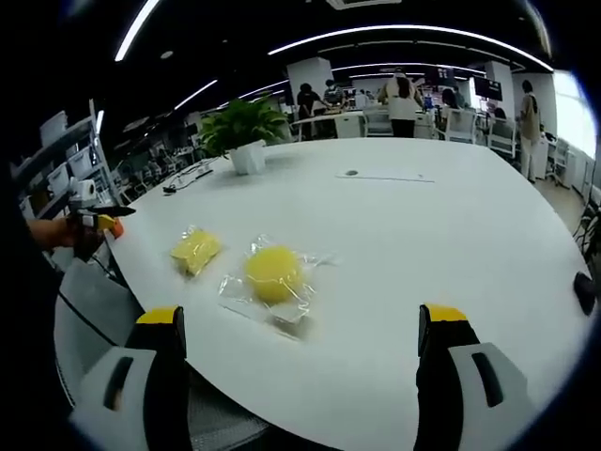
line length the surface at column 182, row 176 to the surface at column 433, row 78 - 3.515 m
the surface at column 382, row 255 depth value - 0.285 m
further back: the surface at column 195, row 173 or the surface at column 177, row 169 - the surface at column 177, row 169
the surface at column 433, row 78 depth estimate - 1.911 m
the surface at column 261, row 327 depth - 0.224 m
